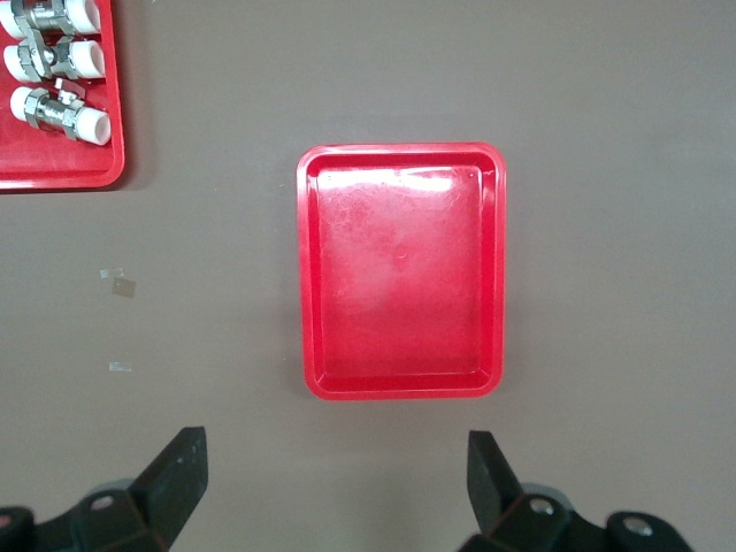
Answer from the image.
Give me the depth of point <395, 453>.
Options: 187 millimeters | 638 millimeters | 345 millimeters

638 millimeters

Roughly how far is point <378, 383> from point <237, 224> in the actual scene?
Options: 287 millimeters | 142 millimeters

287 millimeters

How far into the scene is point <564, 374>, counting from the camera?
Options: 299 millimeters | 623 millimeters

623 millimeters

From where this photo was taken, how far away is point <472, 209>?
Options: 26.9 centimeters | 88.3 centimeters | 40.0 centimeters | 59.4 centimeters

59.4 centimeters

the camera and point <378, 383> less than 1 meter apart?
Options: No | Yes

Yes

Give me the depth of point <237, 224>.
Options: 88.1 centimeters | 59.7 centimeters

59.7 centimeters

